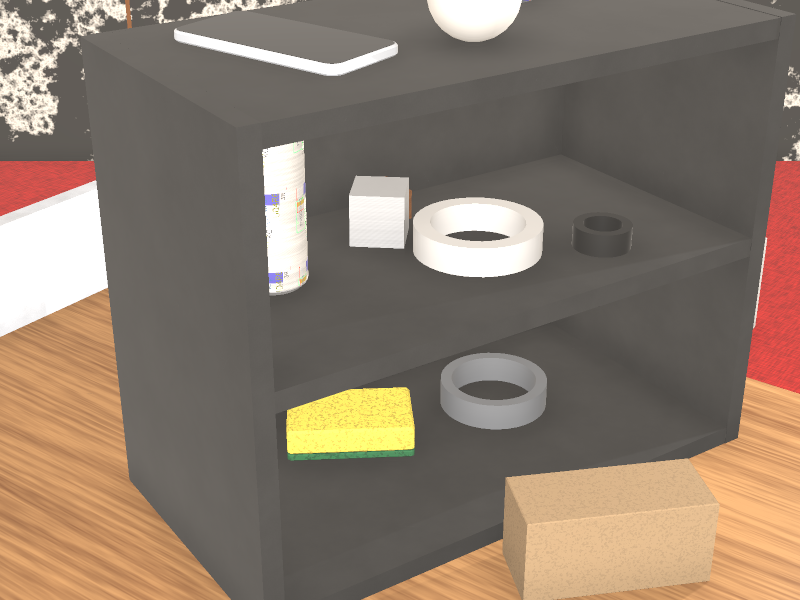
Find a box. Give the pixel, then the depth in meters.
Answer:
[608, 529], 0.929 meters

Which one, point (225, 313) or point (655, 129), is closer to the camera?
point (225, 313)

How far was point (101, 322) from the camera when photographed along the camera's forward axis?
1345mm

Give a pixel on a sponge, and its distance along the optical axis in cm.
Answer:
[353, 426], 108.0 cm

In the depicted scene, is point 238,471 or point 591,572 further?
point 591,572

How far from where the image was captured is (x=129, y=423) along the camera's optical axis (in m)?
1.049

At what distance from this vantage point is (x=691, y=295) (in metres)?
1.127

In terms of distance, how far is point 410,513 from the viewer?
3.340 ft

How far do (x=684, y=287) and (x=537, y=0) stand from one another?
289 millimetres

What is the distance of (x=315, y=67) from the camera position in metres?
0.835

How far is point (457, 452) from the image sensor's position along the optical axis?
1.096 meters

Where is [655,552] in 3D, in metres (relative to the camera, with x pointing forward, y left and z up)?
(0.946, -0.187, -0.185)

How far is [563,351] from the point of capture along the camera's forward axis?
4.120ft

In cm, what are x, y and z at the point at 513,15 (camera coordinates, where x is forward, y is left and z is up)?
(88.6, -7.8, 19.5)

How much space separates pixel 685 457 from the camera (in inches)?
43.84

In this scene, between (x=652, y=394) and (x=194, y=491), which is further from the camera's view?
(x=652, y=394)

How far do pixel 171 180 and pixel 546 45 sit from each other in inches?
10.88

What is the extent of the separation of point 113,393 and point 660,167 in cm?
54.4

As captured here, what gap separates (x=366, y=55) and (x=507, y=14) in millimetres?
105
